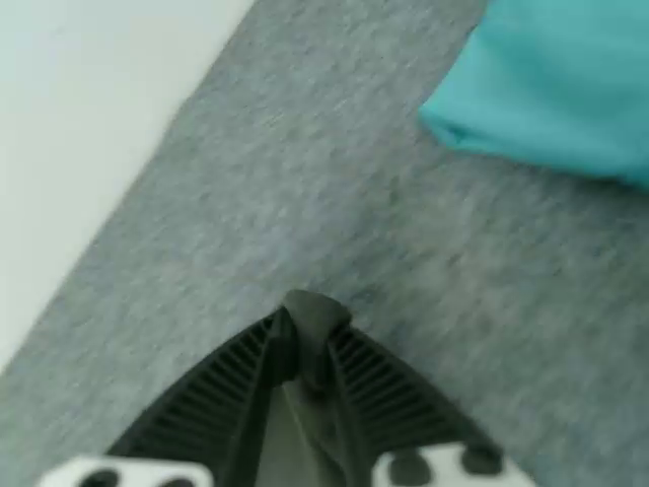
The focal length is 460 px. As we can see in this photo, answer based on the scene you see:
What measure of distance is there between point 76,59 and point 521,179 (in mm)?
395

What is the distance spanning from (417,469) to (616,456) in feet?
0.731

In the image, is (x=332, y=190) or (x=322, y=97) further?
(x=322, y=97)

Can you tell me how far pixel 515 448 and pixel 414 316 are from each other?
0.094m

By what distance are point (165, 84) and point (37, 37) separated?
4.94 inches

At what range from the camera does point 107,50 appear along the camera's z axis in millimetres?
436

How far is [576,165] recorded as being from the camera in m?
0.282

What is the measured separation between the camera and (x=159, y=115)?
0.485 m

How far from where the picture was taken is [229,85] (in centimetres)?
47.3

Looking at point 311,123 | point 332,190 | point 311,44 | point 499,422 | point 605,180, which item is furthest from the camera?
point 311,44

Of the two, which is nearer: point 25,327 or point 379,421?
point 379,421

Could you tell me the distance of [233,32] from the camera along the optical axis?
1.666 ft

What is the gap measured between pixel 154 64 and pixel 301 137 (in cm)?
19.7

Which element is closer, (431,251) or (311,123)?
(431,251)

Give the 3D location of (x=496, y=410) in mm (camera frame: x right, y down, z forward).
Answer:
(99, 95, 263)

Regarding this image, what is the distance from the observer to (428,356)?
28.8 centimetres

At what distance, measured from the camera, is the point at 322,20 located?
1.505 feet

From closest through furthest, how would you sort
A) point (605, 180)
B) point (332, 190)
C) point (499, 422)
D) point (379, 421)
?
point (379, 421)
point (499, 422)
point (605, 180)
point (332, 190)

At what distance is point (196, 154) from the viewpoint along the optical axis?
17.58 inches

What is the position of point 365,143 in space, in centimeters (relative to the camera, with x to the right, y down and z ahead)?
(3.5, -8.3, 37.6)

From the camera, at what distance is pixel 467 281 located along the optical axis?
0.299 metres

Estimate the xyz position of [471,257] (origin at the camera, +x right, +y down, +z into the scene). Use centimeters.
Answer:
(9.9, 0.8, 30.5)

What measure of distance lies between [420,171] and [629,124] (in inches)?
5.20
